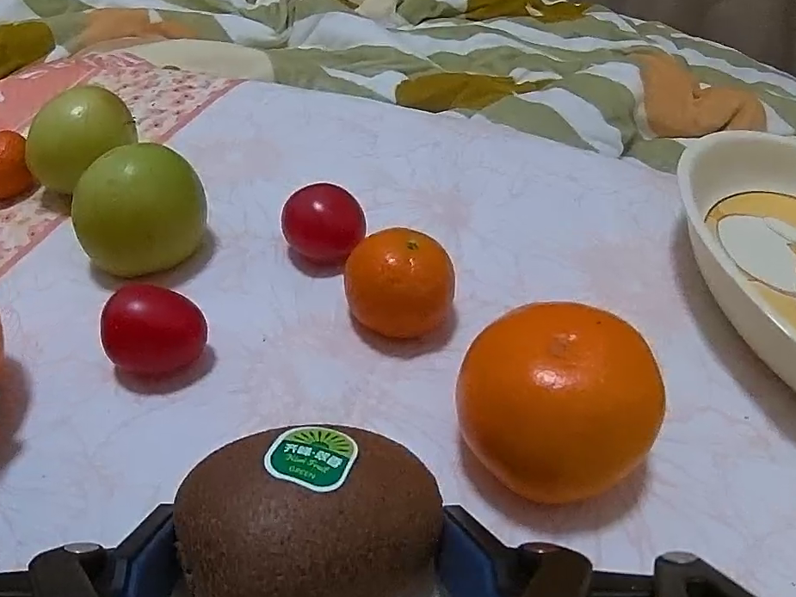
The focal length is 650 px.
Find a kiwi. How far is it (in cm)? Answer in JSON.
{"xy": [289, 567], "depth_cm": 11.2}
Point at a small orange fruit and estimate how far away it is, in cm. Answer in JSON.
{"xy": [562, 389], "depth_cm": 15.1}
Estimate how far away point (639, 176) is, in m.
0.28
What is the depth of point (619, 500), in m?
0.17
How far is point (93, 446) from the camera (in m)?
0.19
